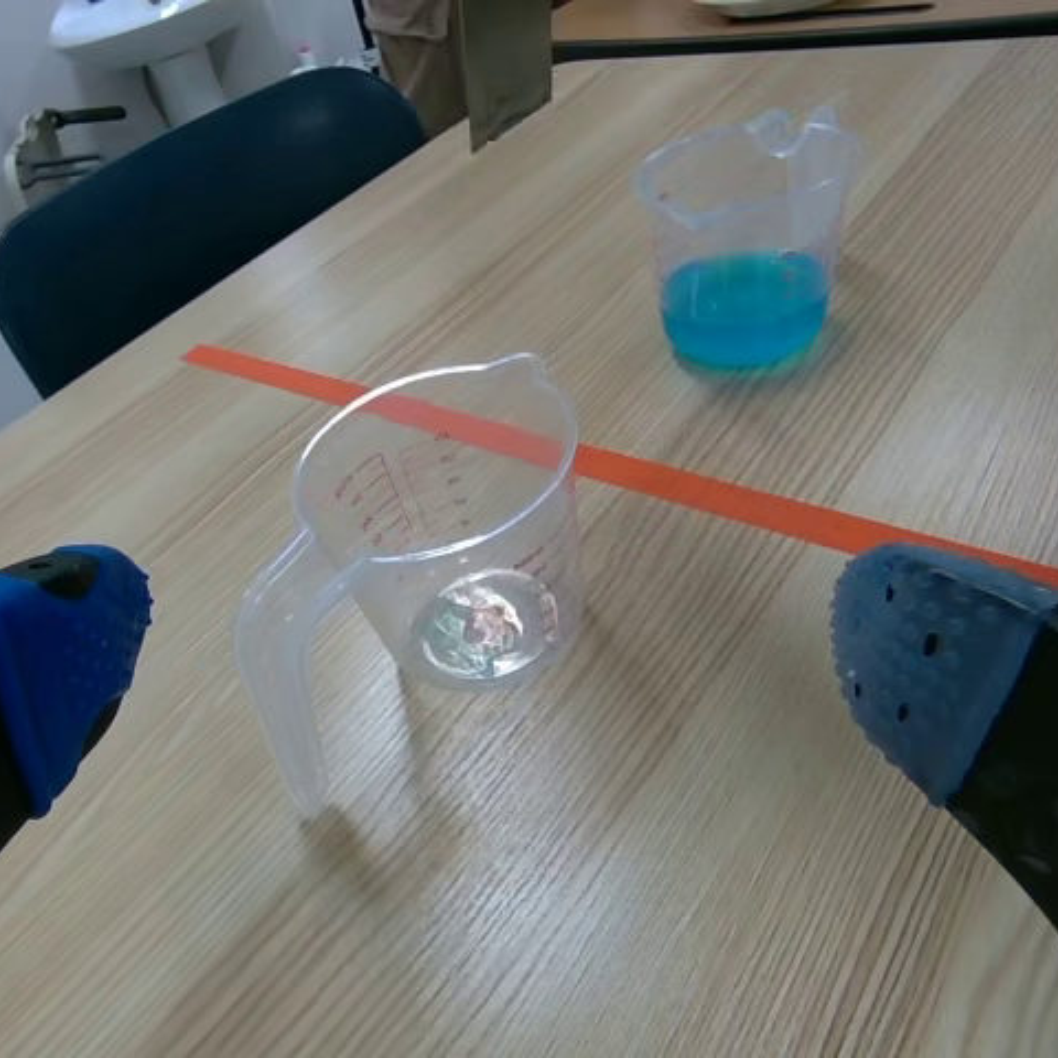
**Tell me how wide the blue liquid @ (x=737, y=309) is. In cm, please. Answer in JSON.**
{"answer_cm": 7.2}

